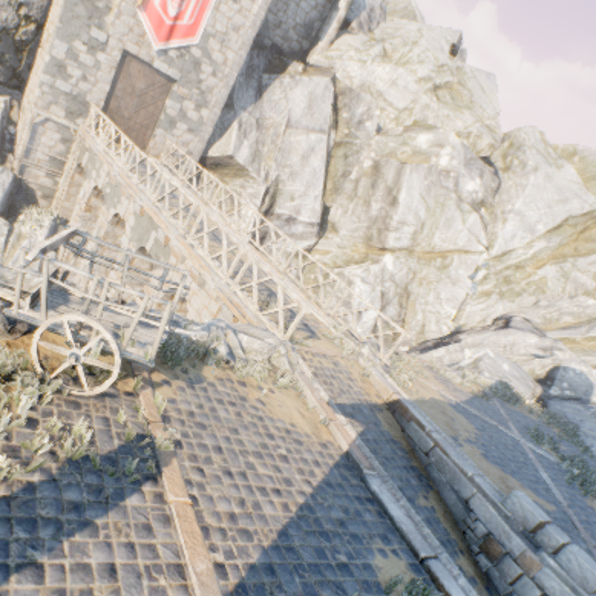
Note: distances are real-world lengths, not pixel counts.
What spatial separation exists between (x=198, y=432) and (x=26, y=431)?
2.56m

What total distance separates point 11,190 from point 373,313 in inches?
796

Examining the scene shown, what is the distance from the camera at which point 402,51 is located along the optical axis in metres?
33.8

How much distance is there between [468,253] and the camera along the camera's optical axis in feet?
98.9

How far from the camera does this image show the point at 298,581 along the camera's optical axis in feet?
18.4

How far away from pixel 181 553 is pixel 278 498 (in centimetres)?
206

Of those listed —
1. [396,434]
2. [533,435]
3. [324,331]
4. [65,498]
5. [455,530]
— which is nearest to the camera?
[65,498]

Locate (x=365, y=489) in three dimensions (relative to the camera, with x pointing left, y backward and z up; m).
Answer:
(-1.12, -8.37, -3.32)

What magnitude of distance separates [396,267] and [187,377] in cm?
2318

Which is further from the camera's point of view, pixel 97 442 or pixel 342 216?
pixel 342 216

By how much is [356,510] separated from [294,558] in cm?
195

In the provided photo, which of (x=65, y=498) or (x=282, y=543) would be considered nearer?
(x=65, y=498)

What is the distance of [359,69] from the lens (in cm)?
3270

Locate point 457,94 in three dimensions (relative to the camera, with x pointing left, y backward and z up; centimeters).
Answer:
(-1005, -3565, 1306)

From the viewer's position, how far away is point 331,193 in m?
32.3

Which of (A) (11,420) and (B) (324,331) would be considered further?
(B) (324,331)

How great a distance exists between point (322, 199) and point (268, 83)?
293 inches

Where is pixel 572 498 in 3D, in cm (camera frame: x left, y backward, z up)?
(-727, -1389, -549)

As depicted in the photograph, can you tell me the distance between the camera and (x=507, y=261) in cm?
3037

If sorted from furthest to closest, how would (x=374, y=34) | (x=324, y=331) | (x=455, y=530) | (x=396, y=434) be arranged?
(x=374, y=34) → (x=324, y=331) → (x=396, y=434) → (x=455, y=530)

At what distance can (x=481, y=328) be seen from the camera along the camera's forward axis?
28.5 metres

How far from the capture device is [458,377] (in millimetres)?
18644

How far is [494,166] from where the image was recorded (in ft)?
111
